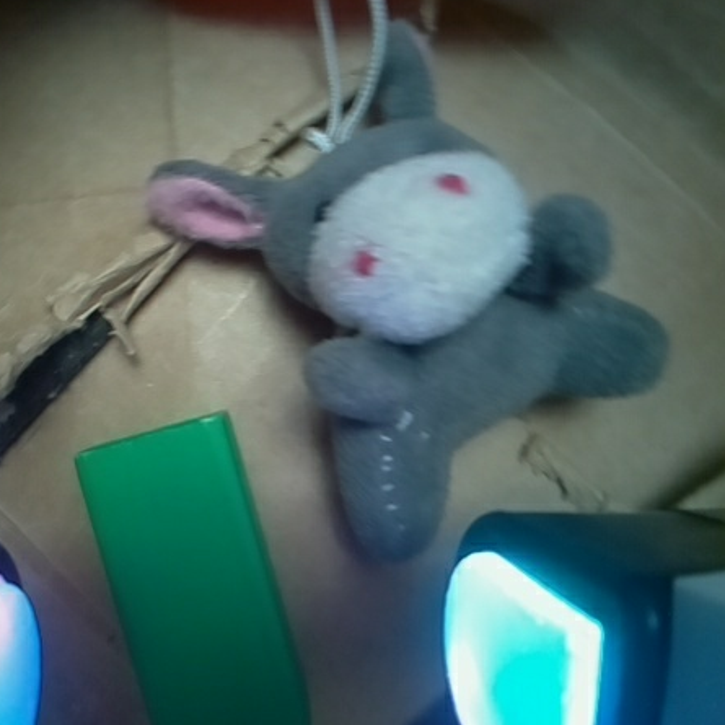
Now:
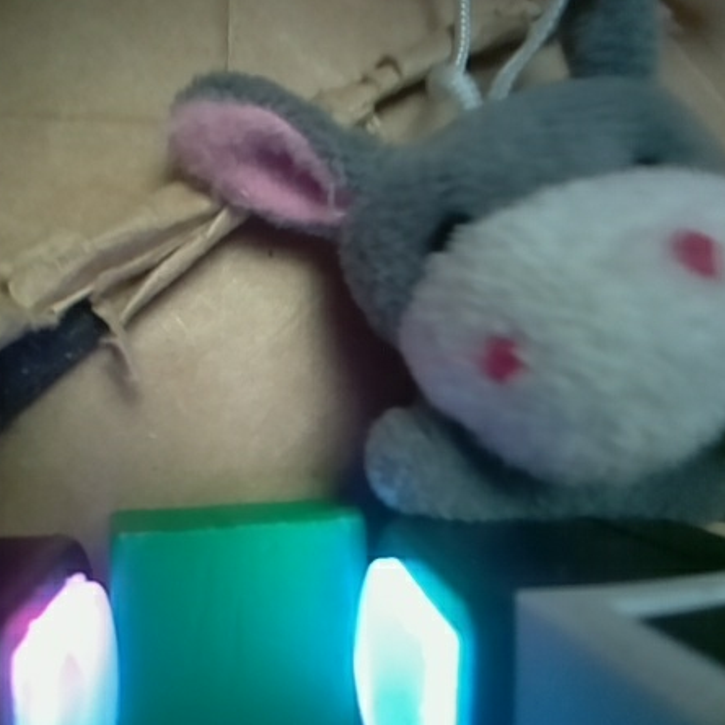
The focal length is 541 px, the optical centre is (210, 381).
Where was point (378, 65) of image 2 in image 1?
[273, 126]
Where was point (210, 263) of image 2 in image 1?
[176, 275]
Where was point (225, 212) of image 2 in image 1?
[179, 244]
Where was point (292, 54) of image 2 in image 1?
[217, 127]
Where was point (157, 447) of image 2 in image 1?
[155, 394]
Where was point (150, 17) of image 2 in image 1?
[124, 119]
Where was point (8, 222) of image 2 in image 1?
[52, 269]
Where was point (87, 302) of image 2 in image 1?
[98, 312]
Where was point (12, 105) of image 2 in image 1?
[46, 194]
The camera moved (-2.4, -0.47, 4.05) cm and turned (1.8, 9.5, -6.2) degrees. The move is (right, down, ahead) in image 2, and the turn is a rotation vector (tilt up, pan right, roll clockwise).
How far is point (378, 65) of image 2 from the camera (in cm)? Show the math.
In image 1: (273, 126)
Lens distortion: too large to triangulate
Depth by eye ≈ 7.6 cm
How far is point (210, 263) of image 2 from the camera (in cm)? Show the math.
In image 1: (176, 275)
Lens distortion: small
Without the rotation = (176, 275) rotated by (-1.8, -9.5, 6.2) degrees = (96, 282)
Disparity in x = 96 - 210 = -114 px
Pixels from centre = 96 - 210 = -114 px
Depth = (focal length * move right - pixels from centre * move ahead) / disparity = (541 * (-2.4) - (-114) * 4.05) / (-114) = (-1298.4 - (-461.7)) / (-114) = -836.7 / (-114) = 7.3 cm
